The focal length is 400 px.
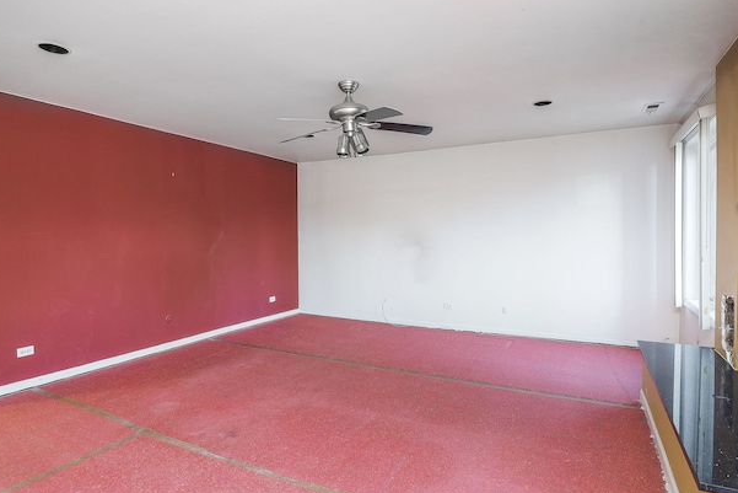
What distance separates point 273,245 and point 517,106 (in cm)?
401

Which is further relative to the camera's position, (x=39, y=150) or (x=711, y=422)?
(x=39, y=150)

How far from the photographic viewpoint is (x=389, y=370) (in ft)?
13.0

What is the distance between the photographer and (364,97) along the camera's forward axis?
348 centimetres

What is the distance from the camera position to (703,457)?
1.59 metres

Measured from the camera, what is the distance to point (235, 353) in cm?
455

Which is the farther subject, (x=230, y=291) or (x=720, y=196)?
(x=230, y=291)

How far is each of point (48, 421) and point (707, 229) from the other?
527 centimetres

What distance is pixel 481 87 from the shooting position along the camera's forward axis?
10.8 feet

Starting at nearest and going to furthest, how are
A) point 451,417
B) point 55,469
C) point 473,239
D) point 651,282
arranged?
1. point 55,469
2. point 451,417
3. point 651,282
4. point 473,239

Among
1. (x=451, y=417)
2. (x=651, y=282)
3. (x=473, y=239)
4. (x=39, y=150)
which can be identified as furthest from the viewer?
(x=473, y=239)

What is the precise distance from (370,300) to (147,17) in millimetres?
4684

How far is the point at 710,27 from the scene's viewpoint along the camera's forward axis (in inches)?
90.7

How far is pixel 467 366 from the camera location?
4.03 meters

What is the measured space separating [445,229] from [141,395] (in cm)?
398

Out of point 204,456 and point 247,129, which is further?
point 247,129

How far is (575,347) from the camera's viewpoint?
4.65 meters

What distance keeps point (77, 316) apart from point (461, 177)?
4626 millimetres

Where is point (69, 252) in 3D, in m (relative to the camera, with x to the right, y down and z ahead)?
(-2.84, 0.06, 3.87)

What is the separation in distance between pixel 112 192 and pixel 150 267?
2.91 ft

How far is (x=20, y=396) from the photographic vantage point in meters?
3.40

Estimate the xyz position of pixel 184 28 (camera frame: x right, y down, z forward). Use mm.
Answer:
(-1053, -1243, 2329)

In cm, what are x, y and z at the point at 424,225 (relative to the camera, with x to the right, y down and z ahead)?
(79, -30, 576)
